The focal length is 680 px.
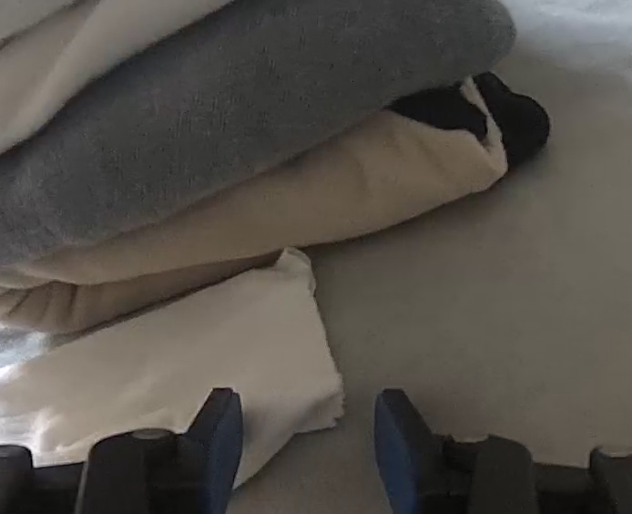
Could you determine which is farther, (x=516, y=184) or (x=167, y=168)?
(x=516, y=184)

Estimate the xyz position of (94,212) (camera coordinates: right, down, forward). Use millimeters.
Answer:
(-60, -12, 175)

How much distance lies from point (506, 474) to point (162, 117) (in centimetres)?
11.9

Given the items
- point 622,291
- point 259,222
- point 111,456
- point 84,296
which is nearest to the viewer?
point 111,456

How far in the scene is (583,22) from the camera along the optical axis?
9.35 inches

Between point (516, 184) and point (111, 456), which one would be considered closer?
point (111, 456)

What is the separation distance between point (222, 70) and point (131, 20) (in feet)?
0.084

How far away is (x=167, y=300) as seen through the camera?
22.9cm

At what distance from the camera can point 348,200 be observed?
19.4 cm

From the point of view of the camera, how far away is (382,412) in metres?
0.125

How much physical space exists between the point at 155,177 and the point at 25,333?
0.115 metres

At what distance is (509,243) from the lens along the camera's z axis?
0.186m

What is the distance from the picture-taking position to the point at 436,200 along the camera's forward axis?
0.636 feet

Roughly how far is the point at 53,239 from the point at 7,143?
30 millimetres

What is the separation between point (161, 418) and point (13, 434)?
61 millimetres

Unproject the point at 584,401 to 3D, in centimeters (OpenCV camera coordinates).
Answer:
(6.2, 3.4, 14.7)

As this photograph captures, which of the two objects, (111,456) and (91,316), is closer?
(111,456)

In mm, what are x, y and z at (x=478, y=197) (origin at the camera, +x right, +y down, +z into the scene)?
(50, -18, 202)

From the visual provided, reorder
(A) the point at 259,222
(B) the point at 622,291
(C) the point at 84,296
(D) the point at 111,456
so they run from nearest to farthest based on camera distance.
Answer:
(D) the point at 111,456, (B) the point at 622,291, (A) the point at 259,222, (C) the point at 84,296

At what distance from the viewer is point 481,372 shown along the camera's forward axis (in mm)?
163

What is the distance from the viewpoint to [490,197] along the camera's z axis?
7.90 inches

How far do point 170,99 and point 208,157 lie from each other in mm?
18

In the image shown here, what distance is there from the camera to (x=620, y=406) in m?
0.142
